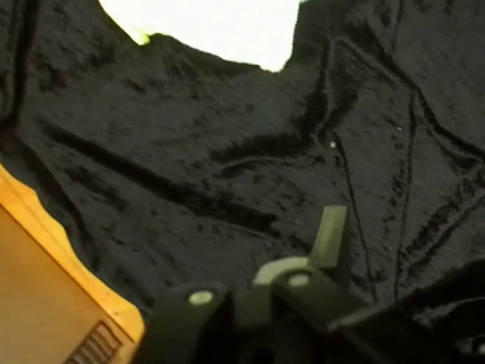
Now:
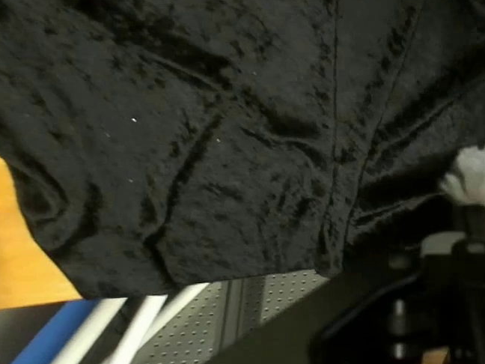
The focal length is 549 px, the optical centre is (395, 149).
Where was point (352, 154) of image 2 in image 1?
[383, 274]
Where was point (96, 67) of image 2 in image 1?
[187, 233]
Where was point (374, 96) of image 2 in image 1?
[391, 227]
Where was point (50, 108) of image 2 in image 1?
[161, 265]
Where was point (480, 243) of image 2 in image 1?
on the gripper
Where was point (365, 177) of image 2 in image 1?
[400, 291]
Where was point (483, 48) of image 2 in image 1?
[469, 180]
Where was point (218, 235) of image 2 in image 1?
hidden
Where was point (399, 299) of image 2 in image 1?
on the gripper
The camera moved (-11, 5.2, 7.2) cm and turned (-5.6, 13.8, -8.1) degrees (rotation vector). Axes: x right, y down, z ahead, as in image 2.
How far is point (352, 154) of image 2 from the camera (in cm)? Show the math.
In image 1: (383, 274)
Lens distortion: small
Corrected for the turn = (383, 274) rotated by (5.6, -13.8, 8.1) degrees = (235, 210)
Shift in x = 235 - 352 = -117 px
Pixels from centre = 235 - 395 = -160 px
Depth = (focal length · move right - pixels from centre · move ahead) / shift = (549 · (-11) - (-160) · 7.2) / (-117) = (-6039 - (-1152)) / (-117) = -4887 / (-117) = 41.8 cm
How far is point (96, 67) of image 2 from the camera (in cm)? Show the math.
In image 1: (187, 233)
Lens distortion: small
Corrected for the turn = (187, 233) rotated by (5.6, -13.8, 8.1) degrees = (12, 142)
Shift in x = 12 - 96 = -84 px
Pixels from centre = 12 - 395 = -383 px
Depth = (focal length · move right - pixels from centre · move ahead) / shift = (549 · (-11) - (-383) · 7.2) / (-84) = (-6039 - (-2757.6)) / (-84) = -3281.4 / (-84) = 39.1 cm
